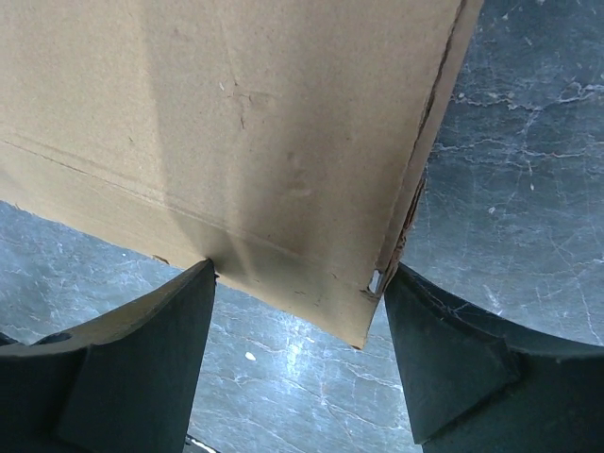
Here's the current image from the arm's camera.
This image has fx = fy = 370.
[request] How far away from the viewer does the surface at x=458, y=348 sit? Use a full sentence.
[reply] The surface at x=458, y=348 has a depth from the camera of 7.9 centimeters.
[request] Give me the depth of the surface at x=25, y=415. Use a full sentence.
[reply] The camera sees the surface at x=25, y=415 at a depth of 5.2 centimeters.
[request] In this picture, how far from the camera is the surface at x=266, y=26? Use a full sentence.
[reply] The surface at x=266, y=26 has a depth from the camera of 9.1 centimeters.
